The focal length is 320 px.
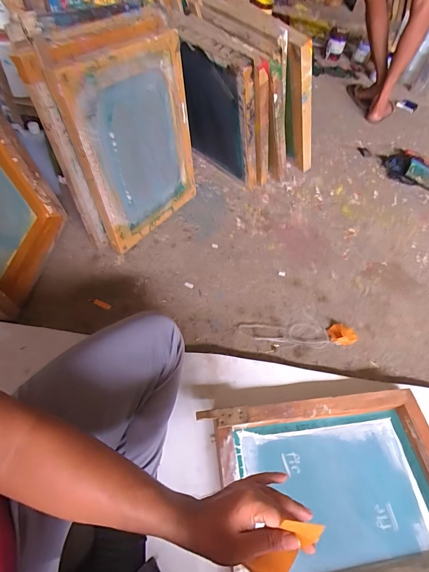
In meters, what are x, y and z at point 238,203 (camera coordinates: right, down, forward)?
(0.081, -0.275, 1.084)

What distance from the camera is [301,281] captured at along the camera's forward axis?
3.079 ft

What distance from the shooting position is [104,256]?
92.5 centimetres

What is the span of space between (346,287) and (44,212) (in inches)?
34.40

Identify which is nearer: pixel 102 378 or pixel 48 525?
pixel 48 525

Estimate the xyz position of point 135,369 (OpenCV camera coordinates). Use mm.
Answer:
(-142, 152, 583)

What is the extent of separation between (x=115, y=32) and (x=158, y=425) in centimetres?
80.4

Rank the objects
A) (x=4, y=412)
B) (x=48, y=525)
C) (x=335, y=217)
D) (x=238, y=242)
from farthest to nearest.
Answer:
(x=335, y=217), (x=238, y=242), (x=48, y=525), (x=4, y=412)

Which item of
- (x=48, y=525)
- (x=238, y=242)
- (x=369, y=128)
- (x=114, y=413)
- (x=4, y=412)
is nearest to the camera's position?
(x=4, y=412)

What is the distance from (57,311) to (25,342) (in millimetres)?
100

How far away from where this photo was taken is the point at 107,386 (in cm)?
56.4

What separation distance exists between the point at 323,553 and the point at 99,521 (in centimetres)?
44.5

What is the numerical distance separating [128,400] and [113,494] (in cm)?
19.8

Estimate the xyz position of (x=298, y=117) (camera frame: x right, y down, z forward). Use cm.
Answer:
(26.3, -52.8, 101.6)

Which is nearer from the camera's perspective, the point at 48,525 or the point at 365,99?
the point at 48,525

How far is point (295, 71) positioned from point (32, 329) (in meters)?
0.956

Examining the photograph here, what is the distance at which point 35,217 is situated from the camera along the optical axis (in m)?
0.863

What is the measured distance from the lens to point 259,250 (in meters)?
1.002

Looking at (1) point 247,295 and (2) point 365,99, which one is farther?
(2) point 365,99

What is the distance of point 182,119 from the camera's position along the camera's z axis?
2.943 ft

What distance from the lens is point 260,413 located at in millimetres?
675

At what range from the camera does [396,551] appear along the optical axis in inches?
23.21

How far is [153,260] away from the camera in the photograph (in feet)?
3.028
